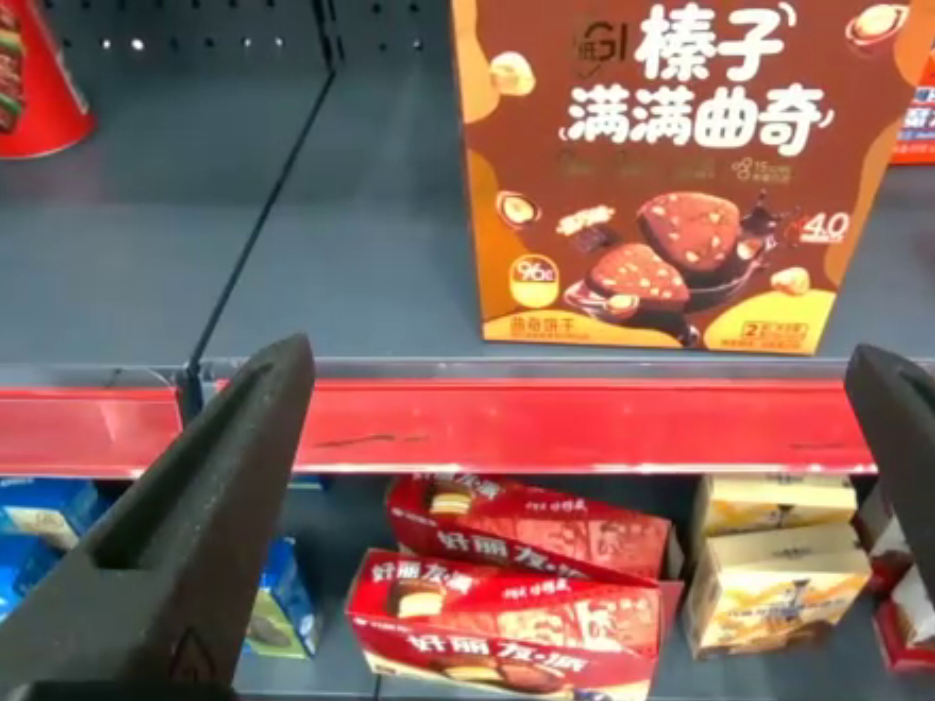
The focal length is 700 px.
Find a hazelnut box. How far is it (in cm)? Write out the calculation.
Location: (683, 124)
Endpoints: (468, 177), (880, 177)
Size in the image = 880 - 468 = 412 px
Actual size: about 12.9 cm
Depth = focal length * actual size / size in the image = 700 * 12.9 / 412 = 21.9 cm
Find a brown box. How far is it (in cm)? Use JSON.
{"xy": [778, 585], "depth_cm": 52.9}
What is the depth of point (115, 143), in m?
0.420
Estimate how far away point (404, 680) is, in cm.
59.1
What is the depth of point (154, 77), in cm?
47.9
